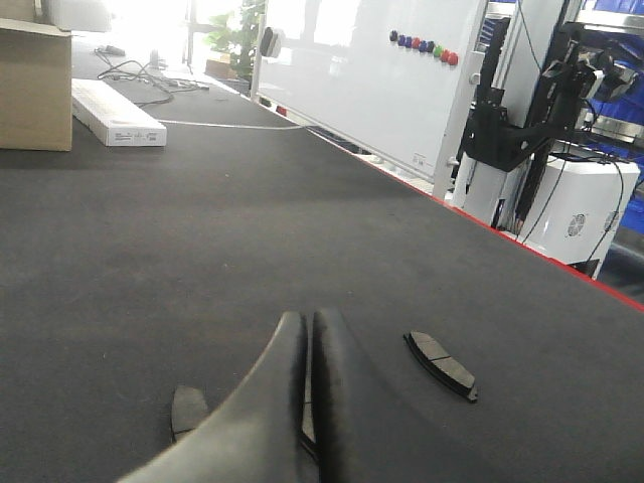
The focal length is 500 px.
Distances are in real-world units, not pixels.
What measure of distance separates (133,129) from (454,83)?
30.38 inches

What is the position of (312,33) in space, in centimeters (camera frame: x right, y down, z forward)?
(1.1, -65.0, 174.3)

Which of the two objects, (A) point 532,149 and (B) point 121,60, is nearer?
(A) point 532,149

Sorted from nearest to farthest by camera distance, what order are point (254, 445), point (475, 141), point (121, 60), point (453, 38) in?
point (254, 445) < point (453, 38) < point (475, 141) < point (121, 60)

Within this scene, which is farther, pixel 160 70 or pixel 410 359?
pixel 160 70

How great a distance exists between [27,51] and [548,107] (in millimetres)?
1369

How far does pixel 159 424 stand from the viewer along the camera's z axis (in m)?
0.43

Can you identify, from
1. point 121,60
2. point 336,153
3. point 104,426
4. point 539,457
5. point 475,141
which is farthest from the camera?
point 121,60

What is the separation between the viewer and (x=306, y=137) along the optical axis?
1593mm

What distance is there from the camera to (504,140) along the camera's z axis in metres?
1.56

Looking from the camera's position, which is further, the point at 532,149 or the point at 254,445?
the point at 532,149

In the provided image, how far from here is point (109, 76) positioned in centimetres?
202.2

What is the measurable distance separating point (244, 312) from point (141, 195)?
0.40 meters

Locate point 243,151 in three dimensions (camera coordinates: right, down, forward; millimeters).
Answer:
(-174, -180, 1311)

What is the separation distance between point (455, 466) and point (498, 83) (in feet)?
5.45

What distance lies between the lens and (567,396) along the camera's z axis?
0.58m

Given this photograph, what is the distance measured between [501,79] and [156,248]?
125.5 cm

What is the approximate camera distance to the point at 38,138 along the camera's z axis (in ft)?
3.36

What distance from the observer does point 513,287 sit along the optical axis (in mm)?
823

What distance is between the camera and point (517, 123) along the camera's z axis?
1567 millimetres

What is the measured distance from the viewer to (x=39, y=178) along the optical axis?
898mm

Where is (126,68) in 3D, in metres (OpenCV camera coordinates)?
(-0.834, -0.689, 2.286)

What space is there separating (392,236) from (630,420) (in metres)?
0.47
